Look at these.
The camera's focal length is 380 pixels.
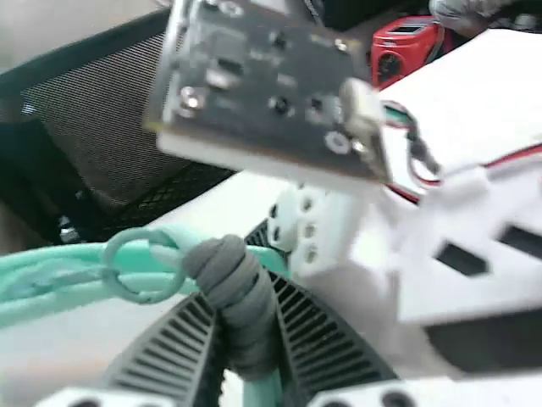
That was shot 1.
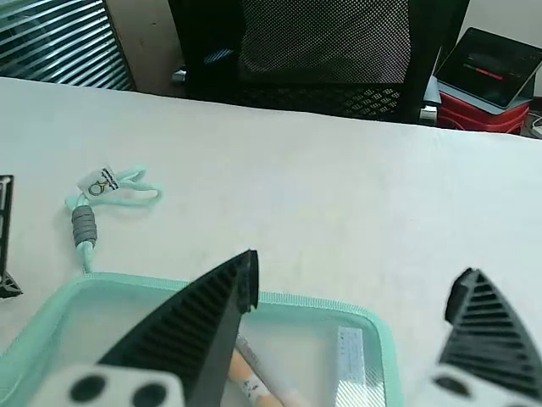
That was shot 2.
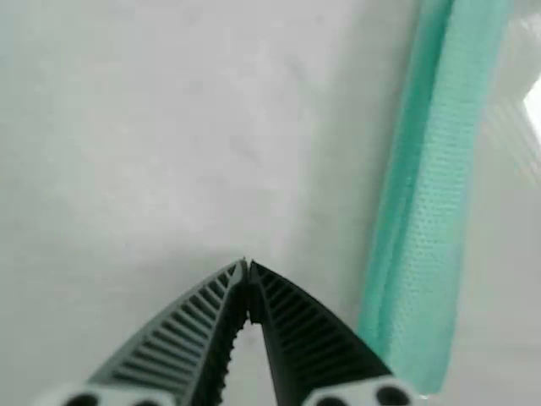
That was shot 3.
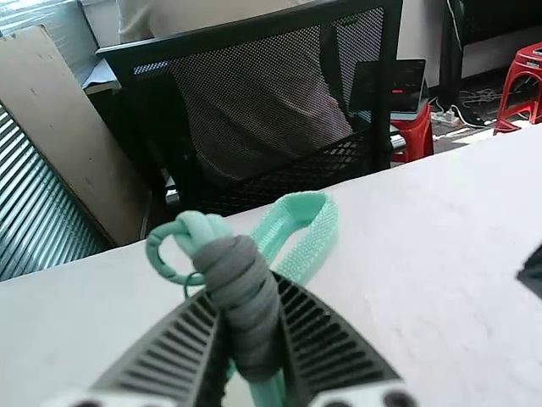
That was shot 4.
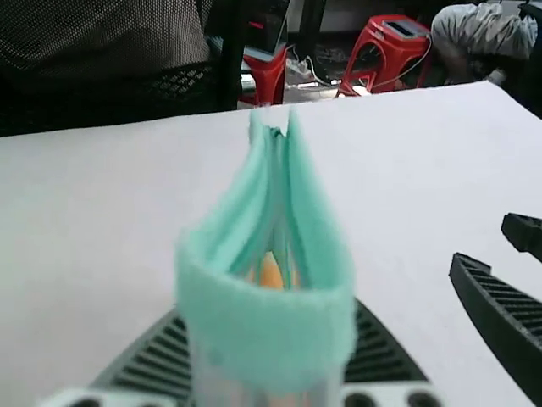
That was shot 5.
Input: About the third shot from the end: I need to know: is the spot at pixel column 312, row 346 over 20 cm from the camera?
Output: No
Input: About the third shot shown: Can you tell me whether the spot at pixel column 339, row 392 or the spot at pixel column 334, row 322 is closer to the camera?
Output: The spot at pixel column 339, row 392
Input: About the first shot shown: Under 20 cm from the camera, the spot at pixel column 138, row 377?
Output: Yes
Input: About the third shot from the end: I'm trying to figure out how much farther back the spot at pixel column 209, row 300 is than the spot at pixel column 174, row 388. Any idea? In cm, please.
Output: About 2.7 cm
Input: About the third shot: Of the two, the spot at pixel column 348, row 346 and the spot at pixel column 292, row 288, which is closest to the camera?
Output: The spot at pixel column 348, row 346
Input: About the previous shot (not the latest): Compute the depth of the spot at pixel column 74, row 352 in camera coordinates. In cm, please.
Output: About 34.6 cm
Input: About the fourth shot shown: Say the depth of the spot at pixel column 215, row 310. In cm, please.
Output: About 10.5 cm
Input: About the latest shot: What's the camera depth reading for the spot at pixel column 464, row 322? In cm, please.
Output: About 28.5 cm
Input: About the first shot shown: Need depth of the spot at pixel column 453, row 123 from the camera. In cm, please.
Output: About 41.1 cm
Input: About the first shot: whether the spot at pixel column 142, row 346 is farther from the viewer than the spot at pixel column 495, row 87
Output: No
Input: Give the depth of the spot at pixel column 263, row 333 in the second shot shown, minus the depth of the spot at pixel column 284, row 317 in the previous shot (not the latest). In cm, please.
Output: 14.4 cm
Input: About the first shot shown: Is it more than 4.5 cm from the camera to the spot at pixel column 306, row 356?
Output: Yes
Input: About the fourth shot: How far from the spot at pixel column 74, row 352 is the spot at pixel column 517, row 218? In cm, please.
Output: About 42.7 cm
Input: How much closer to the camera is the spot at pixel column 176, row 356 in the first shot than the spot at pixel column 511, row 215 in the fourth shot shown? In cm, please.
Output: 28.0 cm
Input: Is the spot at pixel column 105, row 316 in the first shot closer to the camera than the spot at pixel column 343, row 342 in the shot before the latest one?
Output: No
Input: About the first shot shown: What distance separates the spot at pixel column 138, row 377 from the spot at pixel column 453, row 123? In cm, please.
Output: About 41.8 cm
